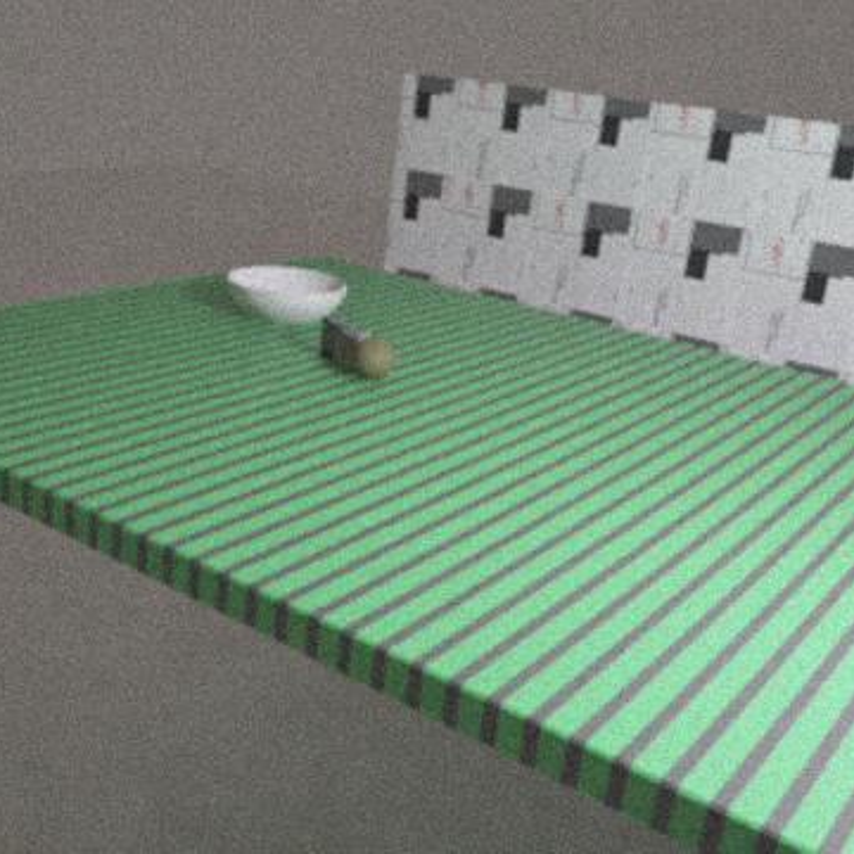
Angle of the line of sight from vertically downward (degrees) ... 71
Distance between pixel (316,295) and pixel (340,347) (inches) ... 5.4
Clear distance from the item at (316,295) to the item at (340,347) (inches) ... 3.7
